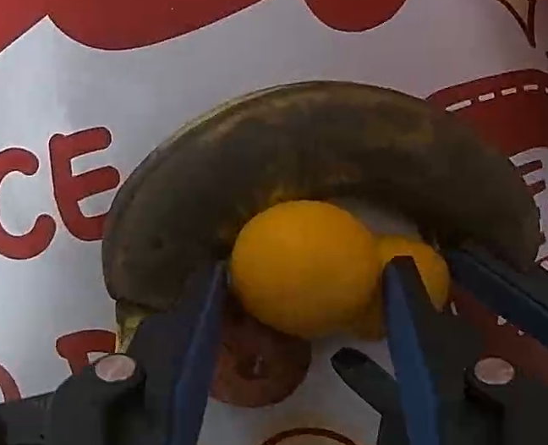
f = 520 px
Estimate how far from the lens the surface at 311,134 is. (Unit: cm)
12.7cm
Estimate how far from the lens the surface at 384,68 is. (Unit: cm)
16.4cm
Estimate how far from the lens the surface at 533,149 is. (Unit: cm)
17.5cm
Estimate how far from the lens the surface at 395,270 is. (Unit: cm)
11.3cm
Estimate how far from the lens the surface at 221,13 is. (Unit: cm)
15.4cm
